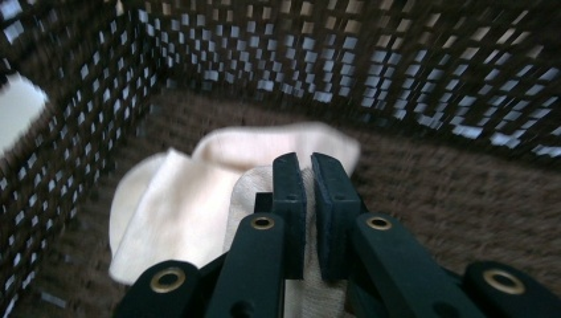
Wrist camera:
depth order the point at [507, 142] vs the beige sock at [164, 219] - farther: the point at [507, 142]
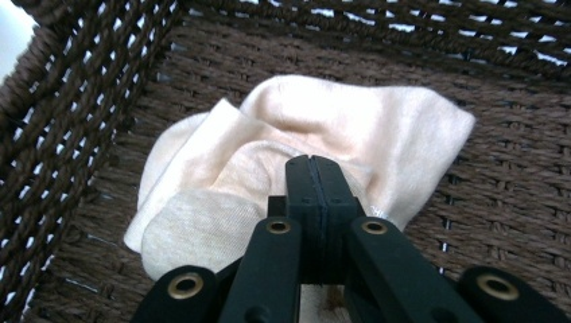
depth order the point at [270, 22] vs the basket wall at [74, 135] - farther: the point at [270, 22]
